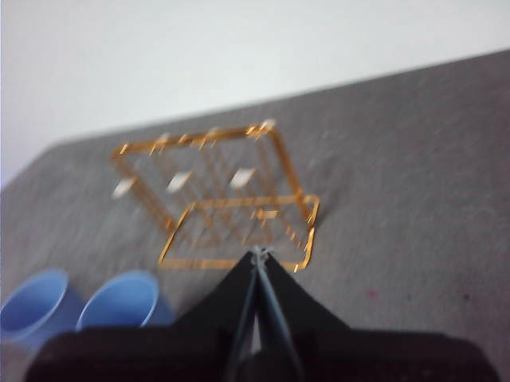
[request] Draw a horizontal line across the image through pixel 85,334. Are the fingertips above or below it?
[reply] Above.
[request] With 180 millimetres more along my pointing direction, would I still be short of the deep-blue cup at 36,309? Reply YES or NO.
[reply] YES.
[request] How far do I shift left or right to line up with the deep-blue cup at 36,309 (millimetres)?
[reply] 269 millimetres to the left.
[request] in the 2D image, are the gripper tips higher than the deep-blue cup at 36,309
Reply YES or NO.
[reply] YES.
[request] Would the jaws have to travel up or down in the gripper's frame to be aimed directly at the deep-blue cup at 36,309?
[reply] Down.
